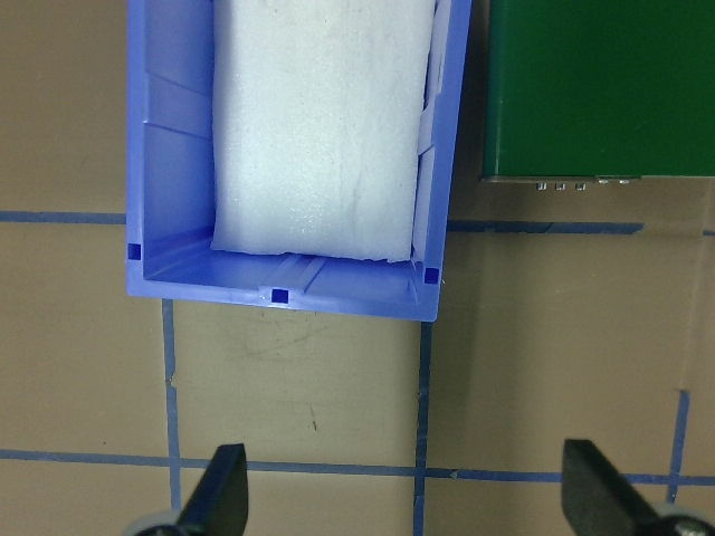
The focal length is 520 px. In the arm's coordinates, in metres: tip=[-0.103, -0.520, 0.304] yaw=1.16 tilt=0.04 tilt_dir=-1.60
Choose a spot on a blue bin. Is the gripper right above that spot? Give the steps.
Blue bin: pixel (172, 261)
Going straight down, the gripper lands at: (388, 289)
Gap right in the picture ≈ -0.154 m
Gap up in the picture ≈ 0.040 m
Picture right, in the arm's axes = (cos(yaw), sin(yaw)) = (cos(1.16), sin(1.16)) = (0.399, 0.917)
Picture up, in the arm's axes = (-sin(yaw), cos(yaw)) = (-0.917, 0.399)
Move = gap right × picture right + gap up × picture up = -0.154 × (0.399, 0.917) + 0.040 × (-0.917, 0.399) = (-0.098, -0.125) m
Goal = tip + move = (-0.103, -0.520) + (-0.098, -0.125) = (-0.201, -0.645) m
Distance to move = √((-0.098)² + (-0.125)²) = 0.159 m
Lined up (within 0.02 m)? 0.159 ≥ 0.02, so no
